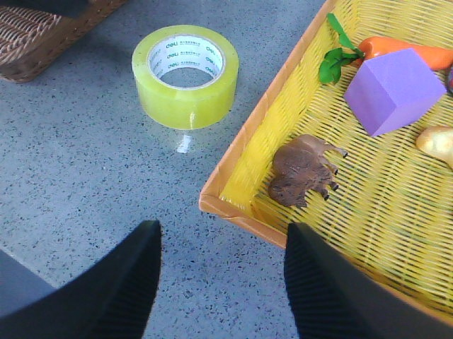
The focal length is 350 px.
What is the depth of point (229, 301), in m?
0.290
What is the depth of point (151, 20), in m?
0.453
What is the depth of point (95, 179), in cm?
33.7
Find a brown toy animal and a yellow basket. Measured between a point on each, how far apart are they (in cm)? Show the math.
Brown toy animal: at (299, 162), depth ≈ 31.6 cm
Yellow basket: at (387, 218), depth ≈ 32.5 cm
Difference in the image plane ≈ 9.8 cm
Depth difference = 32.5 - 31.6 = 0.9 cm
Straight-line distance = √(difference in the image plane² + depth difference²) = √(9.8² + 0.9²) = 9.8 cm
